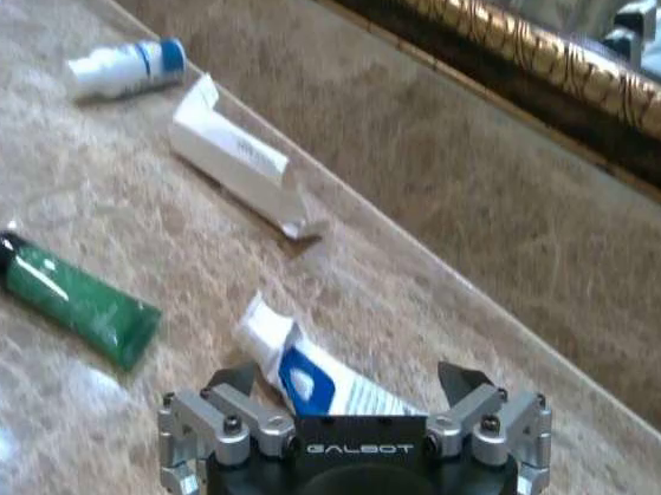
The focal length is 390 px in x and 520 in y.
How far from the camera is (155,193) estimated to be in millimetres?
335

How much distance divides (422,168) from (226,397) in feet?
0.948

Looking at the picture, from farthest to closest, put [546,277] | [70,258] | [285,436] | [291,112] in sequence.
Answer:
[291,112], [546,277], [70,258], [285,436]

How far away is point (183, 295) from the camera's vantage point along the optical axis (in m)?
0.268

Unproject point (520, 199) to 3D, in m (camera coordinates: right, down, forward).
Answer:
(0.164, -0.031, 0.330)

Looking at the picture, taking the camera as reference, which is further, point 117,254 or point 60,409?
point 117,254

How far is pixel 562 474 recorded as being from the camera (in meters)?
0.259

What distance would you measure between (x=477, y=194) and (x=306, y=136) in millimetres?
197

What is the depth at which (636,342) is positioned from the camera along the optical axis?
11.89 inches

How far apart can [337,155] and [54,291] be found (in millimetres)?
285

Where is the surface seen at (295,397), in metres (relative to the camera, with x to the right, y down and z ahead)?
(-0.021, 0.067, 0.229)

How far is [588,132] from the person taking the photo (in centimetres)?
29.3

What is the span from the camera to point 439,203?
14.68 inches

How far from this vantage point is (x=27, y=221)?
0.887 ft

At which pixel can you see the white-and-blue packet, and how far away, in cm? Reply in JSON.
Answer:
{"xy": [324, 376], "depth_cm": 24.3}

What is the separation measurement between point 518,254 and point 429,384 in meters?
0.132

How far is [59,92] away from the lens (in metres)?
0.397

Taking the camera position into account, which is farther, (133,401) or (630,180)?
(630,180)
